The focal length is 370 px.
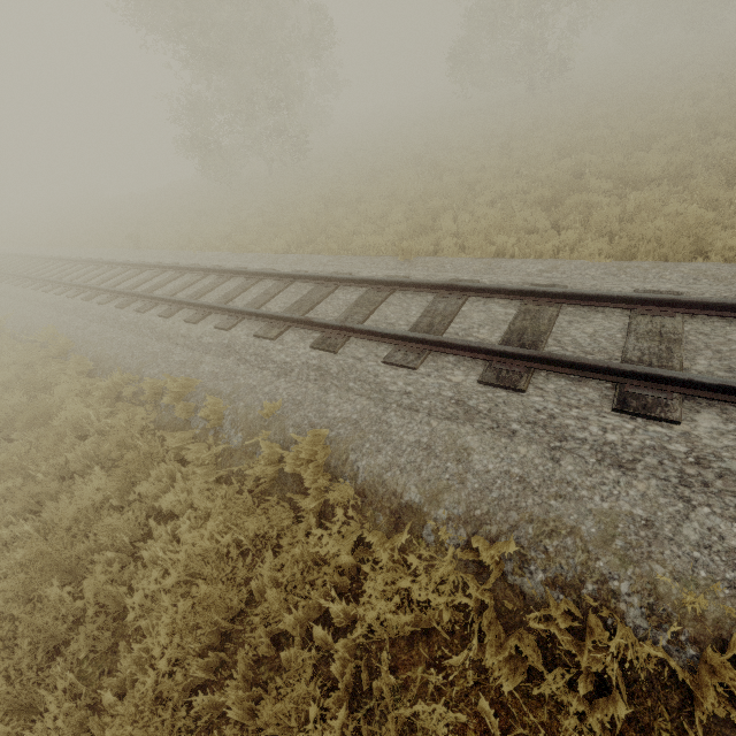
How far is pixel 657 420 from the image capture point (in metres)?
3.56

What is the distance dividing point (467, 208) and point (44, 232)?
30.2m

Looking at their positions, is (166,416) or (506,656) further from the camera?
(166,416)

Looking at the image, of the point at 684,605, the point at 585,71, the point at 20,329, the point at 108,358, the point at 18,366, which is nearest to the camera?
the point at 684,605

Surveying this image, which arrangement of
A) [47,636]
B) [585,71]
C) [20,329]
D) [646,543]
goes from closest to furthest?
1. [646,543]
2. [47,636]
3. [20,329]
4. [585,71]

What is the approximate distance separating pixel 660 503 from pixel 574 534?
79cm

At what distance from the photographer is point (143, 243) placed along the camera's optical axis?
51.4 ft

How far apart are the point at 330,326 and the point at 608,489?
427 cm

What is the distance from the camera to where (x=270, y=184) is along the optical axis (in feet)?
67.7

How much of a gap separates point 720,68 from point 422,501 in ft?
91.1

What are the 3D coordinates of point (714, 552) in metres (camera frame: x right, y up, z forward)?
(2.61, -1.39, 2.77)

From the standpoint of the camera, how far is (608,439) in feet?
11.7

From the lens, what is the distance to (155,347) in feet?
24.9

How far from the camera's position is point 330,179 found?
18.5 m

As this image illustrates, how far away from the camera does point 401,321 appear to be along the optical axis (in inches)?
237

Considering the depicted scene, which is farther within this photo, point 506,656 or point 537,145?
point 537,145

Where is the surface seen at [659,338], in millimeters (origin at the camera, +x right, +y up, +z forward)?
(3441, 346, 4344)

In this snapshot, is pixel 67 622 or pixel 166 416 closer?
pixel 67 622

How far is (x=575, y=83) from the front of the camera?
25.4m

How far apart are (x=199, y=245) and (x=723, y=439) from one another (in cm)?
1499

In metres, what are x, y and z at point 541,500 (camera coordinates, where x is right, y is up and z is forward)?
(1.58, -1.21, 3.36)
